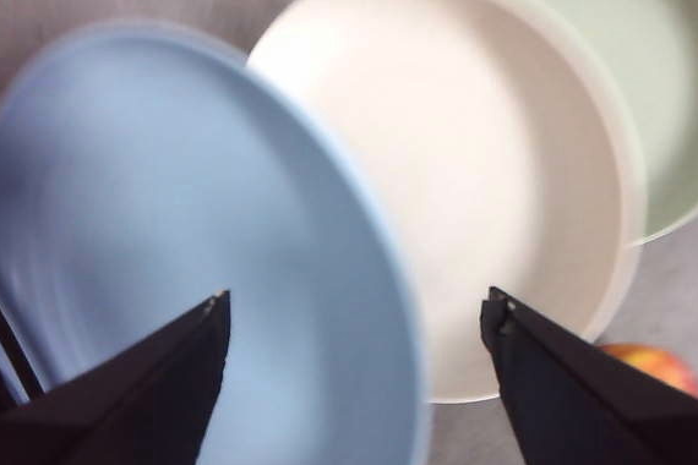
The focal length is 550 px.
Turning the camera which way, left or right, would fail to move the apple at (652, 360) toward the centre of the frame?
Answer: left
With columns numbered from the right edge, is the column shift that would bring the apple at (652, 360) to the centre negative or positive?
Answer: positive
